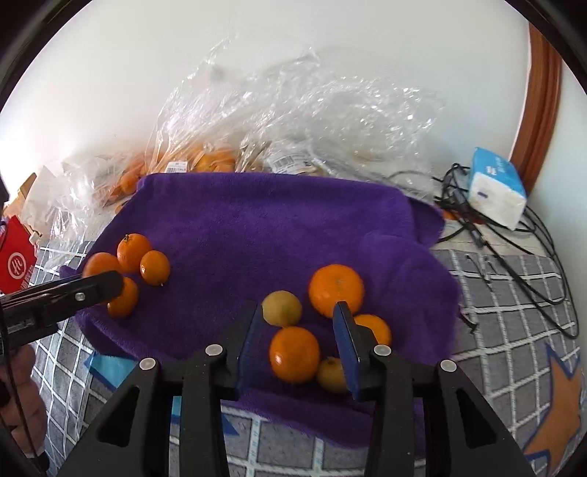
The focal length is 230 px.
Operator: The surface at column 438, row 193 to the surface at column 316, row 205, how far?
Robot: 18.4 centimeters
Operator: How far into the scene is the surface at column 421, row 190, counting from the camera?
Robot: 25.1 centimeters
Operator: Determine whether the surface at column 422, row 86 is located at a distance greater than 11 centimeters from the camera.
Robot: yes
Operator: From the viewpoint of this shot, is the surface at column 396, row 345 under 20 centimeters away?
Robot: yes
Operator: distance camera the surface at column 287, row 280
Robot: 18.4 centimeters
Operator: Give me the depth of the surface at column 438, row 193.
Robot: 26.5 centimeters
